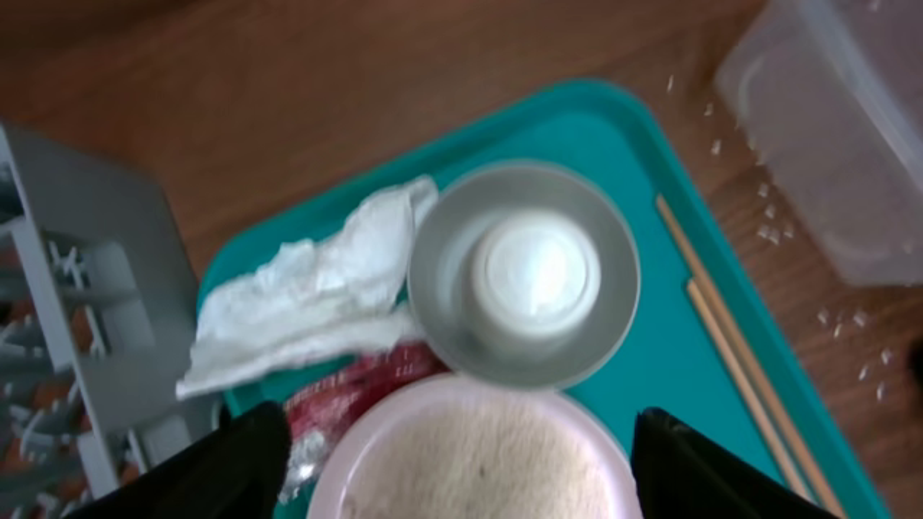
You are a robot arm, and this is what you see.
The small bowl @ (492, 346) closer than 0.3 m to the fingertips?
Yes.

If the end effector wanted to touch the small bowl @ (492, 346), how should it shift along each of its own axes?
0.015 m right, 0.073 m down and 0.125 m forward.

